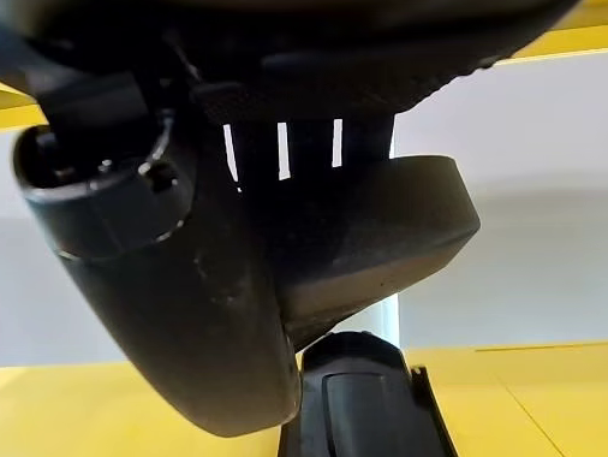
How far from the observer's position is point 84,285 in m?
0.06

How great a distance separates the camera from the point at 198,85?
0.188 ft

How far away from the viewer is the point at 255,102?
0.202 ft

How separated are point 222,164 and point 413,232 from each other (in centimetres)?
4.2

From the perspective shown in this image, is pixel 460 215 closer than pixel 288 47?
No

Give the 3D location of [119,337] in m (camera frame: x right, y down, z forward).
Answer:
(-0.034, 0.020, 0.064)

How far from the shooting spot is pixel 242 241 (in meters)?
0.07

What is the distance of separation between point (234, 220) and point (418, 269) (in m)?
0.04

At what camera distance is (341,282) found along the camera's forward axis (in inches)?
2.91

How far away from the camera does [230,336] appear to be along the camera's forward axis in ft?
0.22

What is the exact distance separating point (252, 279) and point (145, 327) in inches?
0.82

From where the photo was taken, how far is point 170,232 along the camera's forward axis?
2.22 inches

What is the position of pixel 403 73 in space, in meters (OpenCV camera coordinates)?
(0.016, -0.025, 0.061)

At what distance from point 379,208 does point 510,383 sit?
48.5 centimetres

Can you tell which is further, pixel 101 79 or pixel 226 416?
pixel 226 416

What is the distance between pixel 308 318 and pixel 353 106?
0.142ft

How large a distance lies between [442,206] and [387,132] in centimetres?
2.2

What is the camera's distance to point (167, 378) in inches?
2.71

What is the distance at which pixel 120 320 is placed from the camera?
6.1 cm

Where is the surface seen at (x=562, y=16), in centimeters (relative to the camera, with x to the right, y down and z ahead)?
(3.9, -3.2, 5.9)
